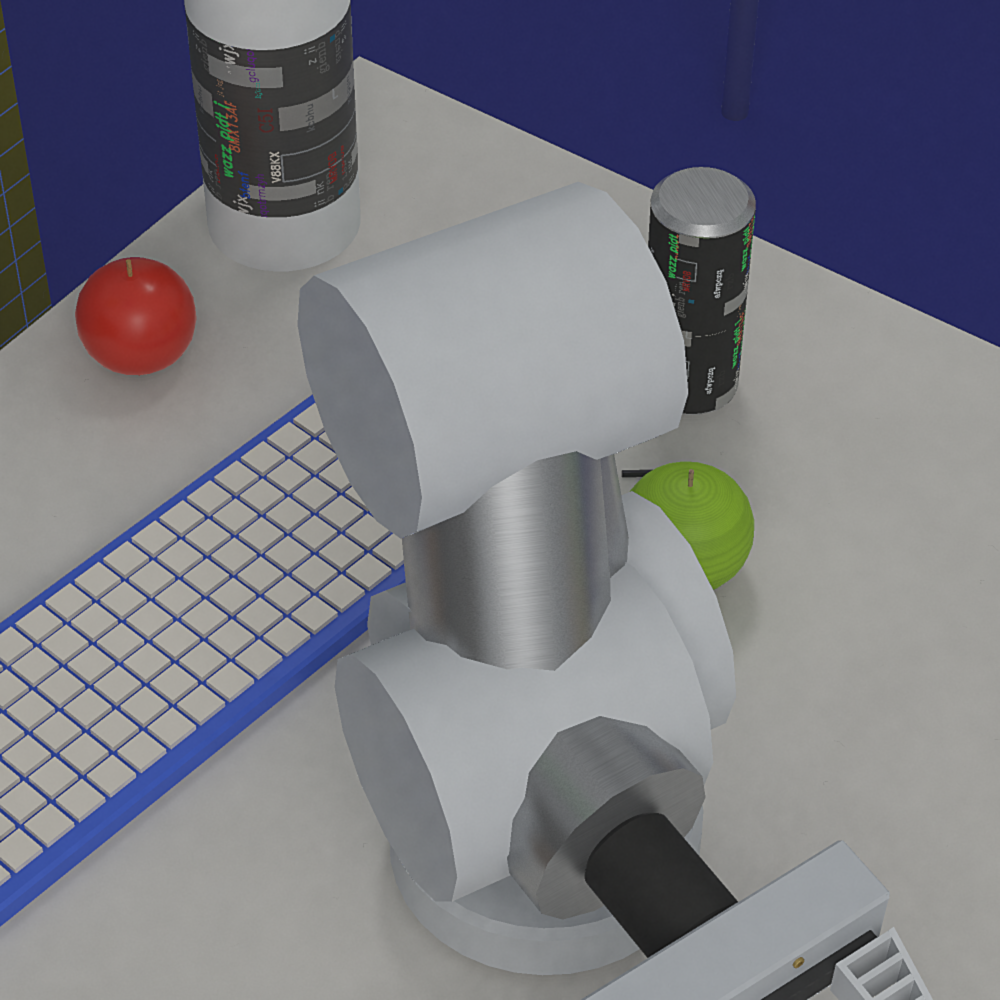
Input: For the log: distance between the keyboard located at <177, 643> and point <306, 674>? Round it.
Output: approx. 6 cm
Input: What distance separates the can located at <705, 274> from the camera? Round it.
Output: approx. 131 cm
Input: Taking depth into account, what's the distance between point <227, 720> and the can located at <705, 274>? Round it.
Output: approx. 33 cm
